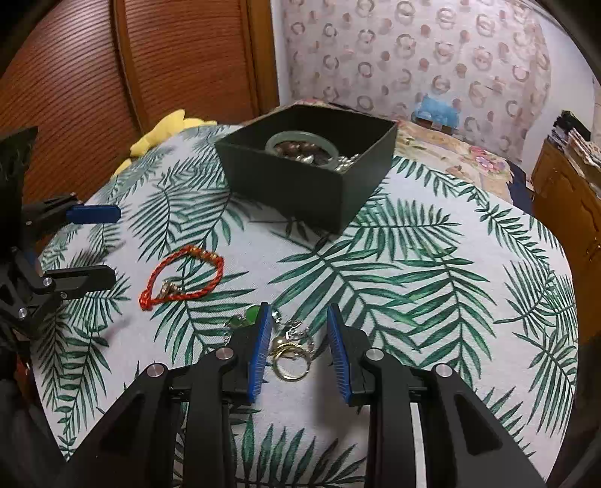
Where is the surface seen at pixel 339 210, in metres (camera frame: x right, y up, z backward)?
(0.027, 0.029, -0.152)

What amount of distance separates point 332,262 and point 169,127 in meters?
0.693

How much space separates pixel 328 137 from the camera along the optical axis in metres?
0.243

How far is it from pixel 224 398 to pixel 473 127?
2.105 m

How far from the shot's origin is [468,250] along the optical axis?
0.155 meters

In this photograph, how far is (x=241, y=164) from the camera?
179 mm

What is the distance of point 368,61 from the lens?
1335 millimetres

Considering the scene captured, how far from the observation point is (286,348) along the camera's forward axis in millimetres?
124

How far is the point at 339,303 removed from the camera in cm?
14.0

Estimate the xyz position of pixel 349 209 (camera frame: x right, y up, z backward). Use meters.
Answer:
(0.036, 0.032, -0.164)

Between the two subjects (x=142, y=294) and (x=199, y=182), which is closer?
(x=142, y=294)

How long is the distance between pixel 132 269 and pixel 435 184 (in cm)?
31.6

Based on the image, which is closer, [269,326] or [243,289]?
[269,326]

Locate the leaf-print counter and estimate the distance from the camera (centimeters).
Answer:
(432, 285), 14.0 centimeters

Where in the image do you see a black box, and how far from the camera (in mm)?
(301, 184), 157 mm

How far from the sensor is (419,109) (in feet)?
4.641

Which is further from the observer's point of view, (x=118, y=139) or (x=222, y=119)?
(x=222, y=119)

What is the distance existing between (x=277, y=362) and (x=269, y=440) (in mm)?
47

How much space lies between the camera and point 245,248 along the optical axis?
17.4 centimetres
